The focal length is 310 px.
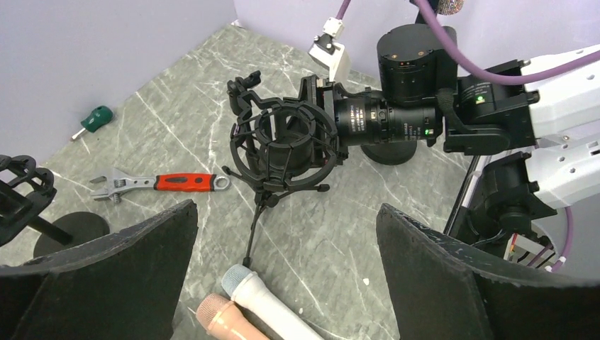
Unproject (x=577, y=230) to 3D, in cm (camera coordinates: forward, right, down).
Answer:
(49.4, 45.3, 9.8)

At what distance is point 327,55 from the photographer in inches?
14.24

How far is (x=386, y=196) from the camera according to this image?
1.762 ft

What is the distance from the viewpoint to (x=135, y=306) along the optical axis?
0.299 feet

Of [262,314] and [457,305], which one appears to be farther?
[262,314]

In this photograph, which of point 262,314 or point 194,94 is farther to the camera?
point 194,94

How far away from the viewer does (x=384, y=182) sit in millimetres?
553

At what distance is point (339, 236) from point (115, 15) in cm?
59.3

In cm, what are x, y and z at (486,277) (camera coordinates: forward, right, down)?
(6.5, 4.0, 2.3)

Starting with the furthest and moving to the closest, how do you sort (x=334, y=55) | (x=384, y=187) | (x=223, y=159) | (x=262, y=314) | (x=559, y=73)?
(x=223, y=159) → (x=384, y=187) → (x=262, y=314) → (x=334, y=55) → (x=559, y=73)

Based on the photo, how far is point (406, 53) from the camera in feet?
0.884

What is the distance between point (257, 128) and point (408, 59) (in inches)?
5.65

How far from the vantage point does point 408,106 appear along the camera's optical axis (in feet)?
1.005

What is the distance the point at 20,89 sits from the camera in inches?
20.16

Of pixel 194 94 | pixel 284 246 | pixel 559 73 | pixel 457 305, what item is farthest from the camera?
pixel 194 94

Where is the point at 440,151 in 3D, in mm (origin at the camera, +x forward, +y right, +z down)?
(591, 271, -35)

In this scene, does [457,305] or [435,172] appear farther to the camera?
[435,172]

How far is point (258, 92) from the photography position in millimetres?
690

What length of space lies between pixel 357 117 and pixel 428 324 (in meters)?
0.259

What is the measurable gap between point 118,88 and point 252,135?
532mm

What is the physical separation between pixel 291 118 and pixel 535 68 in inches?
9.05

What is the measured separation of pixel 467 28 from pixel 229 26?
0.587m

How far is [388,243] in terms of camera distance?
12.9cm
